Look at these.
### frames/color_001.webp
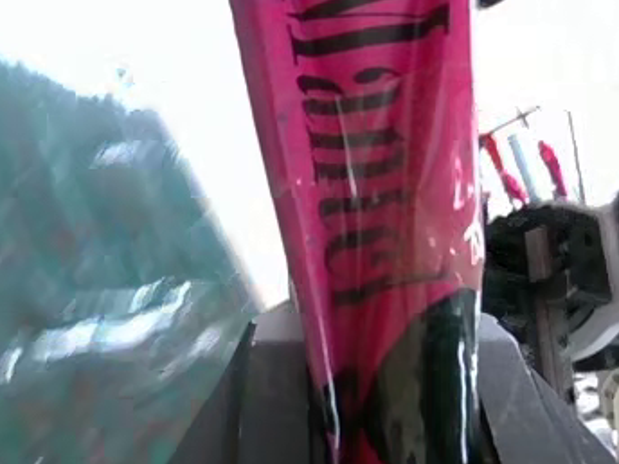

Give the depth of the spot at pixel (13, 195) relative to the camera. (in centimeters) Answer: 18.9 cm
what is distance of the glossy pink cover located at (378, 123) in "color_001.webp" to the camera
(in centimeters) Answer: 6.8 cm
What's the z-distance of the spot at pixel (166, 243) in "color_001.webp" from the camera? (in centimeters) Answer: 24.1 cm
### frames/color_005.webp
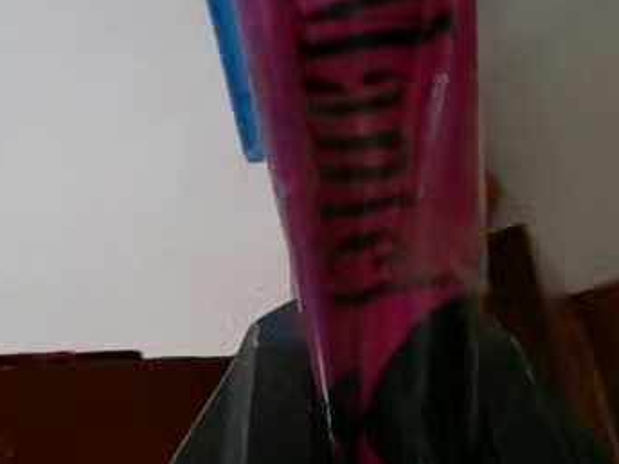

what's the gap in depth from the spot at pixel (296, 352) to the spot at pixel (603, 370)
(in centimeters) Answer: 31.5 cm
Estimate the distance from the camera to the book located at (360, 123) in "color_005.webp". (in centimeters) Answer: 6.6 cm
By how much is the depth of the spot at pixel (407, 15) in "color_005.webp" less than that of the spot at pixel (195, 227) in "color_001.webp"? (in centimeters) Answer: 19.5 cm
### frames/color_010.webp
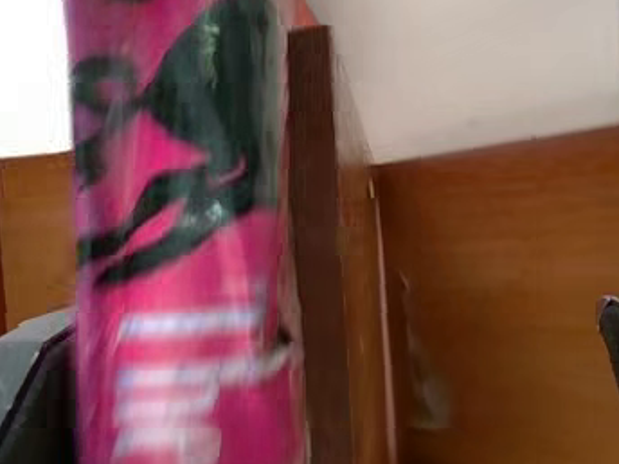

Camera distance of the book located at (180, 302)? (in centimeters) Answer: 6.7 cm
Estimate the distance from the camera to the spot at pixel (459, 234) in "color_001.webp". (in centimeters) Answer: 6.4 cm
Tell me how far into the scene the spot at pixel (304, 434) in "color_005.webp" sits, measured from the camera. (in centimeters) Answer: 6.2 cm
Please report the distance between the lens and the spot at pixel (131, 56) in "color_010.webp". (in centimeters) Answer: 7.0 cm
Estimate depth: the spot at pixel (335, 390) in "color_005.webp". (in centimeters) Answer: 6.4 cm
